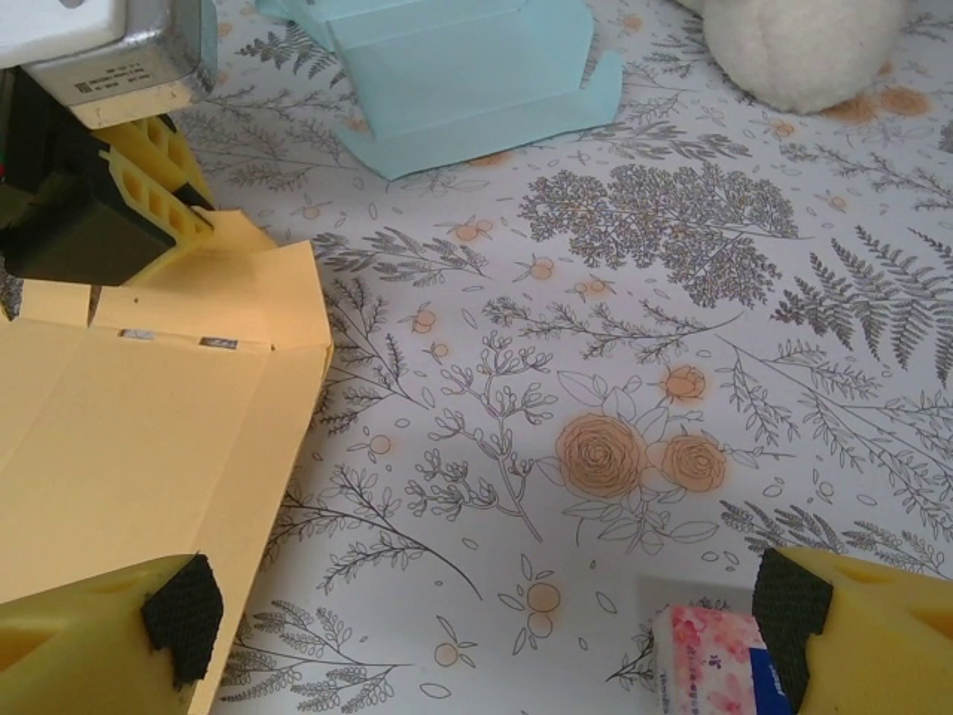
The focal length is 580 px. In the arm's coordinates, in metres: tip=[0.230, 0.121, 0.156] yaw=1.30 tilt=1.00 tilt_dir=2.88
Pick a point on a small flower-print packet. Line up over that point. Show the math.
Small flower-print packet: pixel (712, 662)
Where the gripper would land: (490, 658)
Gap right in the image ≈ 0.075 m
Gap up in the image ≈ -0.004 m
Image right, in the arm's axes = (cos(yaw), sin(yaw)) = (cos(1.30), sin(1.30)) = (0.267, 0.964)
Image up, in the arm's axes = (-sin(yaw), cos(yaw)) = (-0.964, 0.267)
Move = gap right × image right + gap up × image up = 0.075 × (0.267, 0.964) + (-0.004) × (-0.964, 0.267) = (0.024, 0.071) m
Target = tip + move = (0.230, 0.121) + (0.024, 0.071) = (0.254, 0.192) m
Length of the move = √(0.024² + 0.071²) = 0.075 m
Lined up to begin with (within 0.02 m)? 0.075 ≥ 0.02, so no
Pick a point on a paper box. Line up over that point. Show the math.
Paper box: pixel (151, 447)
Where the gripper would land: (490, 658)
Gap right in the image ≈ -0.148 m
Gap up in the image ≈ 0.084 m
Image right, in the arm's axes = (cos(yaw), sin(yaw)) = (cos(1.30), sin(1.30)) = (0.267, 0.964)
Image up, in the arm's axes = (-sin(yaw), cos(yaw)) = (-0.964, 0.267)
Move = gap right × image right + gap up × image up = -0.148 × (0.267, 0.964) + 0.084 × (-0.964, 0.267) = (-0.120, -0.120) m
Target = tip + move = (0.230, 0.121) + (-0.120, -0.120) = (0.110, 0.001) m
Length of the move = √((-0.120)² + (-0.120)²) = 0.170 m
Lined up to begin with (within 0.02 m)? 0.170 ≥ 0.02, so no
